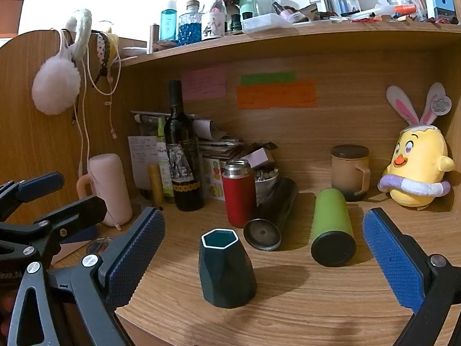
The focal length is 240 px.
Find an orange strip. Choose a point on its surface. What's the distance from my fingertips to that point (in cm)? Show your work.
Where the fingertips would meet: at (264, 208), depth: about 12.9 cm
Orange strip: at (296, 94), depth: about 58.3 cm
Forward = object depth - fingertip depth = 58.3 - 12.9 = 45.4 cm
Right of the fingertips: about 8.3 cm
Down from the fingertips: about -16.0 cm
Distance = sqrt(forward^2 + right^2 + down^2) = sqrt(45.4^2 + 8.3^2 + (-16.0)^2) = 48.8 cm
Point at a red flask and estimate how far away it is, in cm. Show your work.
Location: (238, 176)
Opposite edges: (224, 194), (255, 192)
Size in pixels = sqrt((255 - 224)^2 + (194 - 192)^2) = 31 px
Actual size: about 5.8 cm
Depth = focal length * actual size / size in pixels = 240 * 5.8 / 31 = 44.9 cm
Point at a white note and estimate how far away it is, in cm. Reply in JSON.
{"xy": [143, 148], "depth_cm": 55.4}
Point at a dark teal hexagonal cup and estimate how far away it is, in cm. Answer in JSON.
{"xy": [228, 279], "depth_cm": 23.7}
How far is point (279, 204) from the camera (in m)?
0.42
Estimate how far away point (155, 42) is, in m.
0.46
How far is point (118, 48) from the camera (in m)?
0.47
